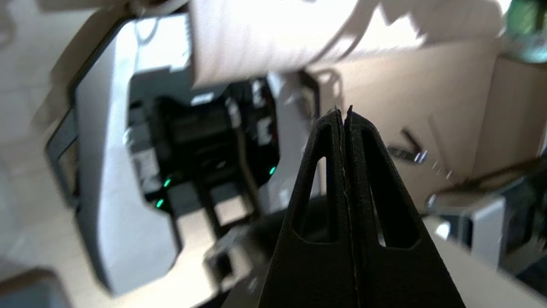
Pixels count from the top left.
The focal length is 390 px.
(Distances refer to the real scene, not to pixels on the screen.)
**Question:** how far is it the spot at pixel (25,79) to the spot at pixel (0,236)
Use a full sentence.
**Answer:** From the spot at pixel (25,79) to the spot at pixel (0,236) it is 42.3 centimeters.

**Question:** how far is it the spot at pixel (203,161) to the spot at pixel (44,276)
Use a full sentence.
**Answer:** From the spot at pixel (203,161) to the spot at pixel (44,276) it is 59.6 centimeters.

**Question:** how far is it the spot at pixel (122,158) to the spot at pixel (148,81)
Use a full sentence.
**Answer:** From the spot at pixel (122,158) to the spot at pixel (148,81) it is 16.5 centimeters.

